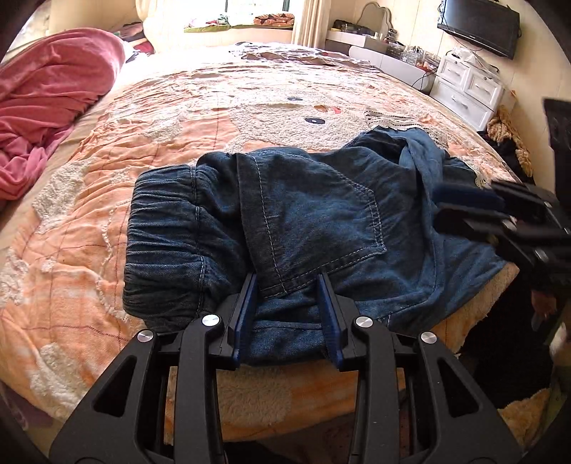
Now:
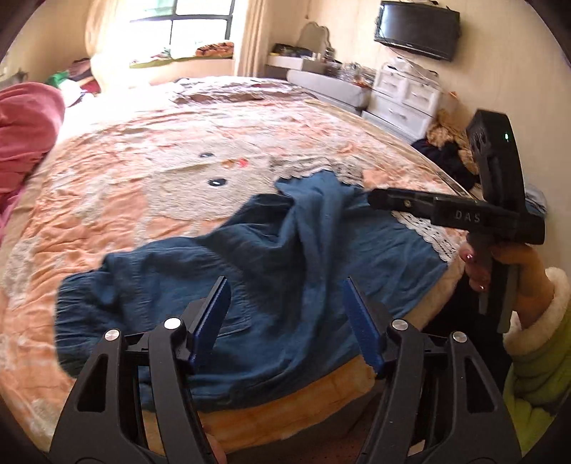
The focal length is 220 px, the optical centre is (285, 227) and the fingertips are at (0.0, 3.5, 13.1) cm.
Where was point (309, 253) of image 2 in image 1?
[428, 189]
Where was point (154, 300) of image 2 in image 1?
[283, 215]
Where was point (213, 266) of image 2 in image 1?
[340, 184]
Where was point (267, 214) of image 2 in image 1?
[381, 150]
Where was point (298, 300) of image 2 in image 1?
[421, 233]
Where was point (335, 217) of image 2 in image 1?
[440, 167]
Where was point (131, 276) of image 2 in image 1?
[256, 181]
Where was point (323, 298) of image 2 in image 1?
[444, 234]
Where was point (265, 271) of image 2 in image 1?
[400, 189]
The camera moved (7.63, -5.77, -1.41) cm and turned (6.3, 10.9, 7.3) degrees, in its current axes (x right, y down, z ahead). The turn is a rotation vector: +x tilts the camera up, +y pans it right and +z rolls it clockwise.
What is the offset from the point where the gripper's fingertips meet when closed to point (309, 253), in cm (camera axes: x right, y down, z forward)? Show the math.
Same point in image 1: (428, 189)
Lens distortion: too large to triangulate
Depth ≈ 22.4 cm
Right of the camera = (x - centre x) · depth / focal length = (309 - 285) · 22.4 / 220 = 2.4 cm
Down from the camera = (y - centre y) · depth / focal length = (253 - 227) · 22.4 / 220 = 2.6 cm
Offset = (right, down, depth) - fingertips = (2.4, 2.6, 22.4) - (0.0, 3.5, 13.1) = (2.4, -0.9, 9.3) cm
Between the fingers? no
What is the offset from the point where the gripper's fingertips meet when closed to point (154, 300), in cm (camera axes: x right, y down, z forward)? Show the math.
Same point in image 1: (283, 215)
Lens distortion: too large to triangulate
Depth ≈ 14.2 cm
Right of the camera ≈ -10.1 cm
Down from the camera ≈ 5.6 cm
Offset = (right, down, depth) - fingertips = (-10.1, 5.6, 14.2) - (0.0, 3.5, 13.1) = (-10.1, 2.1, 1.1) cm
Between the fingers? no
